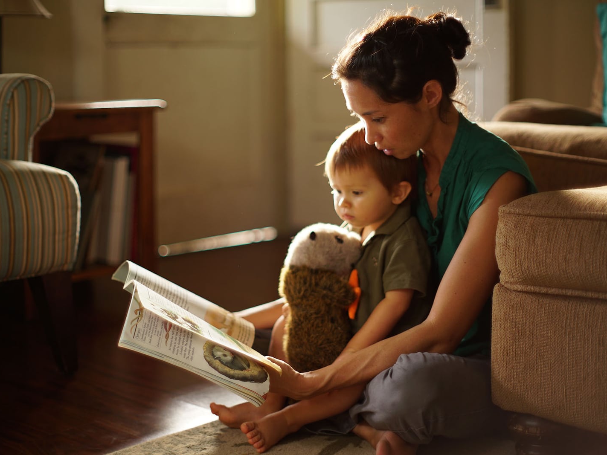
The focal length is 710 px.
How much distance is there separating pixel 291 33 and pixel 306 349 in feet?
7.18

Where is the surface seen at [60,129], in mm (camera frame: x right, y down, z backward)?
(-691, -279, -2001)

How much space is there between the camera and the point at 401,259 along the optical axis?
1.24m

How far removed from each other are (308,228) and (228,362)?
0.34 m

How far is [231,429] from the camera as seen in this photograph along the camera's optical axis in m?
1.29

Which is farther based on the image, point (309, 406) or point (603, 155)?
point (603, 155)

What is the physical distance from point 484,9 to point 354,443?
1846 mm

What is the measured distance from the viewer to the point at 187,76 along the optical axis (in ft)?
9.39

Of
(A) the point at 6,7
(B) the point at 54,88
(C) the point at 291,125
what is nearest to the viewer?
(A) the point at 6,7

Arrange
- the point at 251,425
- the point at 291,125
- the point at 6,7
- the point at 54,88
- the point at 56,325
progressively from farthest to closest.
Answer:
the point at 291,125
the point at 54,88
the point at 6,7
the point at 56,325
the point at 251,425

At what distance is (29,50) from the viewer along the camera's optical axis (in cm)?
238

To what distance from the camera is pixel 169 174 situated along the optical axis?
283cm

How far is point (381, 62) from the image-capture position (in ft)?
3.77

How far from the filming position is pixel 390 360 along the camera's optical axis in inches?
45.3

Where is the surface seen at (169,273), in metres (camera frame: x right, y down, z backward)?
(-0.48, 0.17, -2.56)

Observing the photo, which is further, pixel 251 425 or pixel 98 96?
pixel 98 96

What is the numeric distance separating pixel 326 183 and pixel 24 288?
58.0 inches

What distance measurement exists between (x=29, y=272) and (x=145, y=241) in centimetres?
76

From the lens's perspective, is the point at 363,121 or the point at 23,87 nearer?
the point at 363,121

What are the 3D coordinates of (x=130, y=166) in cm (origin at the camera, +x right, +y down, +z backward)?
(-55, -19, -223)

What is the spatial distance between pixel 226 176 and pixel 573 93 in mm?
1432

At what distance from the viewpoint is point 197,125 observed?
292cm

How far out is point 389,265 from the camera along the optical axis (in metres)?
1.24
